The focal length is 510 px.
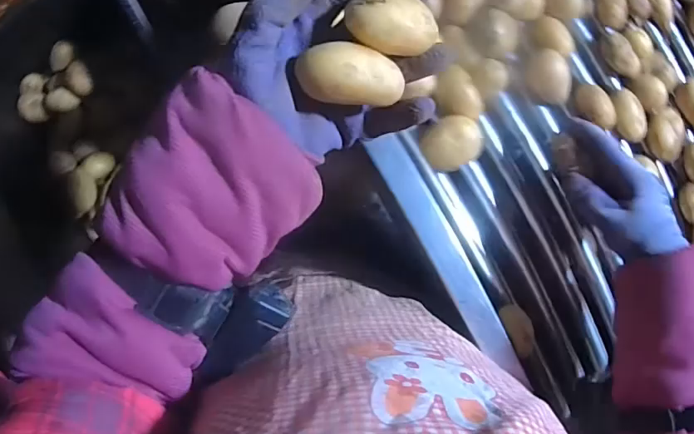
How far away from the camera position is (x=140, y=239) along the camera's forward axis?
25.2 centimetres

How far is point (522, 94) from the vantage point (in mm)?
456

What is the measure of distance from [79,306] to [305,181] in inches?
5.70

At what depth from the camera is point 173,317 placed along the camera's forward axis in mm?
275

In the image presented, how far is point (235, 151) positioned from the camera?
25.1 centimetres

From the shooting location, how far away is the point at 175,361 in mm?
271

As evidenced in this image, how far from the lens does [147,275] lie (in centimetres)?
26.8

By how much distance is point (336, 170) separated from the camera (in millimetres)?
537

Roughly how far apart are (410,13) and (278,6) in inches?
2.79

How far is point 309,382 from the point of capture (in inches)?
9.79

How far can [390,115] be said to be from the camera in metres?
0.29

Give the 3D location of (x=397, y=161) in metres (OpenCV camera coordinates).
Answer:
(0.039, -0.042, 0.392)

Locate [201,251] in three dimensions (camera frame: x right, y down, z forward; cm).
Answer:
(-7.6, 1.8, 26.0)

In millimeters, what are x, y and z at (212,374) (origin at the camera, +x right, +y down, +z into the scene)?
(-84, 102, 310)
